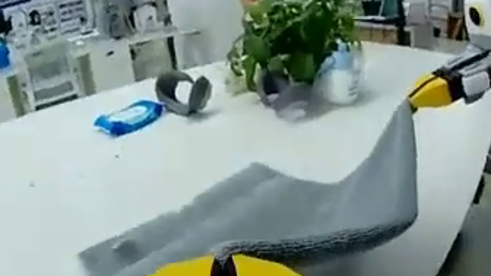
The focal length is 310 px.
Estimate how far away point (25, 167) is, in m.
0.594
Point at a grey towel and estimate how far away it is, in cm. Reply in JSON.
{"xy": [266, 213], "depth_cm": 40.6}
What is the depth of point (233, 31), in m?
3.493
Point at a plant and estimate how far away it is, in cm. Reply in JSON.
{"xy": [292, 34], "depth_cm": 77.4}
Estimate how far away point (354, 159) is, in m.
0.541
